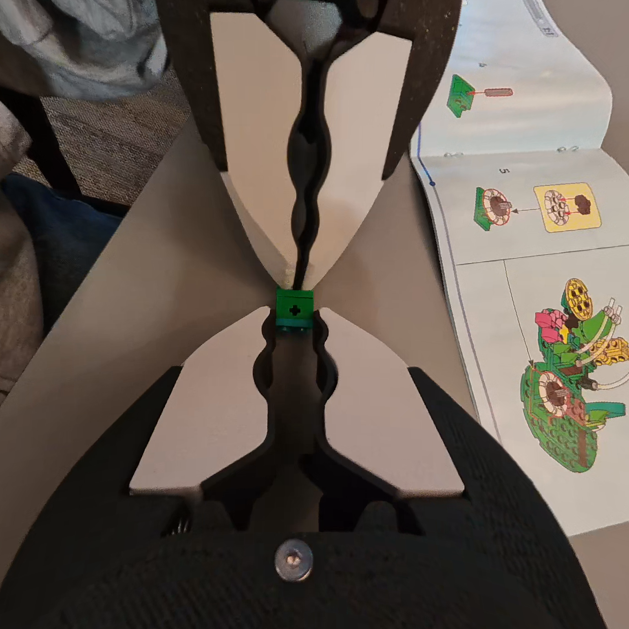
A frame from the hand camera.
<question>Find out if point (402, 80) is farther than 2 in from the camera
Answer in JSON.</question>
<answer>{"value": true}</answer>
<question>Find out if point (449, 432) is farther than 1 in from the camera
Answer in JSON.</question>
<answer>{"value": true}</answer>
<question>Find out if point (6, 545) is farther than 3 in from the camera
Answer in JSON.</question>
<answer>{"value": true}</answer>
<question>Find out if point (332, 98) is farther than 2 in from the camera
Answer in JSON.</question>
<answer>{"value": true}</answer>
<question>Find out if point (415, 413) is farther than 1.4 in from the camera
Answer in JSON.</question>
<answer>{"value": true}</answer>
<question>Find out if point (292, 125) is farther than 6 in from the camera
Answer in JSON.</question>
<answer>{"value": false}</answer>
